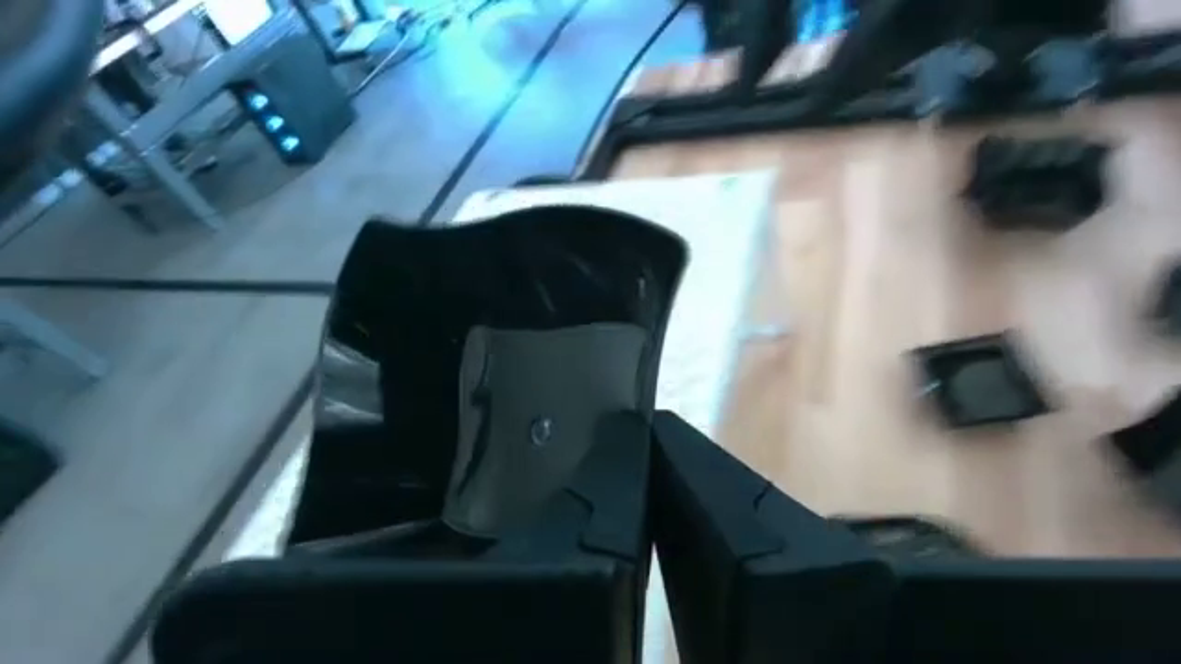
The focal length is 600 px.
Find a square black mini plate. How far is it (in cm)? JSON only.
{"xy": [978, 384], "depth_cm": 36.0}
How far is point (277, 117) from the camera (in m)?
3.013
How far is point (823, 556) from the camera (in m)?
0.058
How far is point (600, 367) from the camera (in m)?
0.132
